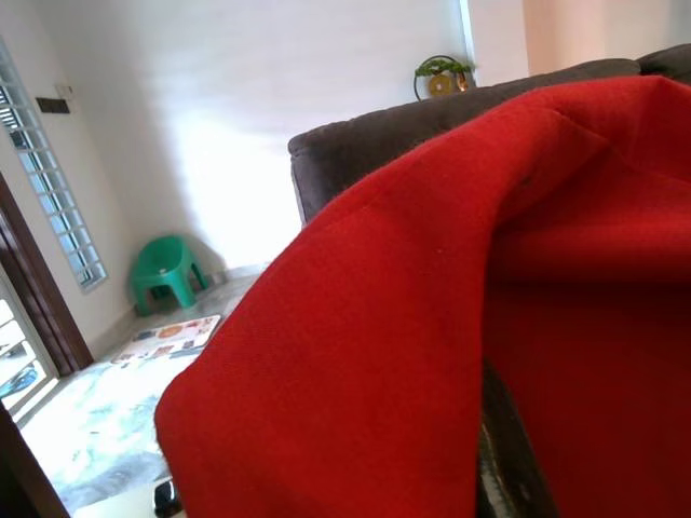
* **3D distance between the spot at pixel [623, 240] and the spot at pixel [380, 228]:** 0.05 m
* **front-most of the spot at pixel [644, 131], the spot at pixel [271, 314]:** the spot at pixel [271, 314]
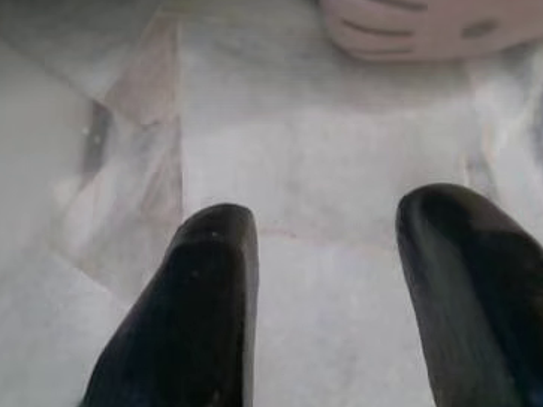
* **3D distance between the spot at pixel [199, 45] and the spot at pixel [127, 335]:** 0.67 m
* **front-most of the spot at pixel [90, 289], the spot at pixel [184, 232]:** the spot at pixel [184, 232]
